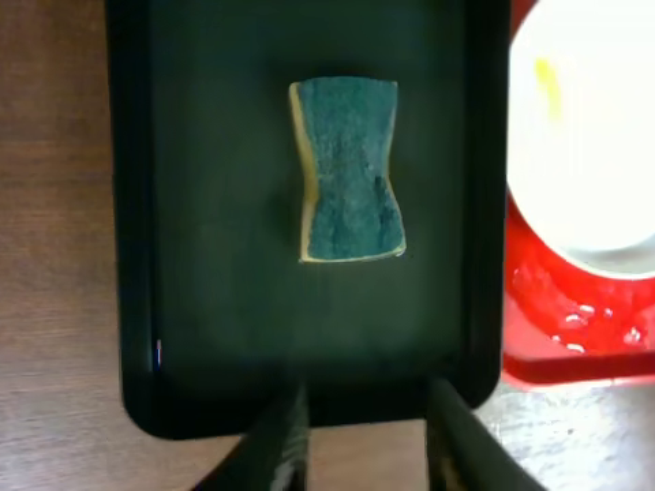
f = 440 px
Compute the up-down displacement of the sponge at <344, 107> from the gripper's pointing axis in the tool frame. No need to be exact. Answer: Up by 0.04 metres
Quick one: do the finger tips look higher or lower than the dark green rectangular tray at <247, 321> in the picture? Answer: Lower
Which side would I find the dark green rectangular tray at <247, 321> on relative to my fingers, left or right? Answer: Left
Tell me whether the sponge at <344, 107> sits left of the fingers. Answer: Yes
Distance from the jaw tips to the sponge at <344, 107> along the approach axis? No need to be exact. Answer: ~0.15 metres
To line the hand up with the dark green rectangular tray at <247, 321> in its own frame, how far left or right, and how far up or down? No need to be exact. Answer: Left by 0.07 metres / down by 0.07 metres
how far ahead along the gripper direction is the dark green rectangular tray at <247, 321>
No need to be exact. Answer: ~0.13 metres
